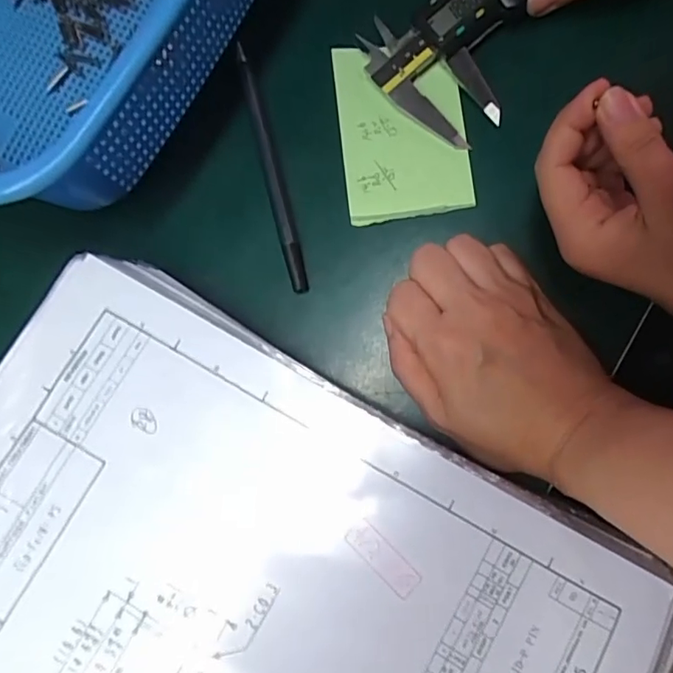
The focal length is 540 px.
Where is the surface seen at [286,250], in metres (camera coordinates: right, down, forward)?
(-0.023, -0.045, 0.279)

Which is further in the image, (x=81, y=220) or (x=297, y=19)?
(x=297, y=19)

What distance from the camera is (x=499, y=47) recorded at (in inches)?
10.92

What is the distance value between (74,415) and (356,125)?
191 mm

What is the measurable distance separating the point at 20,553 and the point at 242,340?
12.4 cm

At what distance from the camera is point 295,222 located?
0.920 feet

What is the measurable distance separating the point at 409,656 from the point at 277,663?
0.05 metres

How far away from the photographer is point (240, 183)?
290mm

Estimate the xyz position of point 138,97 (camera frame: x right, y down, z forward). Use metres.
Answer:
(-0.086, -0.108, 0.256)

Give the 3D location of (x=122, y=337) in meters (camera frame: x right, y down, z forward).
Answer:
(-0.091, -0.001, 0.260)

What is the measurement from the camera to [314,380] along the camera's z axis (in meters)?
0.25

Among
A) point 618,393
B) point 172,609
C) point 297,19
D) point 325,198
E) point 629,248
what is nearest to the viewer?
point 629,248

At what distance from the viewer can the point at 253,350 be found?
250mm

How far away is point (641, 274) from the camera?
203 mm

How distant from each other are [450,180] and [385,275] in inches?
2.37

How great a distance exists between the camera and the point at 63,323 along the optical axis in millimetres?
265

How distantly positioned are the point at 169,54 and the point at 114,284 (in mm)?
108

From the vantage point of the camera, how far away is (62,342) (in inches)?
10.38

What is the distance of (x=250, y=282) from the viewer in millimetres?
287

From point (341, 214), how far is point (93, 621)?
208 millimetres

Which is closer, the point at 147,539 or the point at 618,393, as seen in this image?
the point at 618,393

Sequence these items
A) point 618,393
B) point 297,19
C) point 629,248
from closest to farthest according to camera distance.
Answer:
1. point 629,248
2. point 618,393
3. point 297,19

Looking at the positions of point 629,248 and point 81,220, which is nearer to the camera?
point 629,248
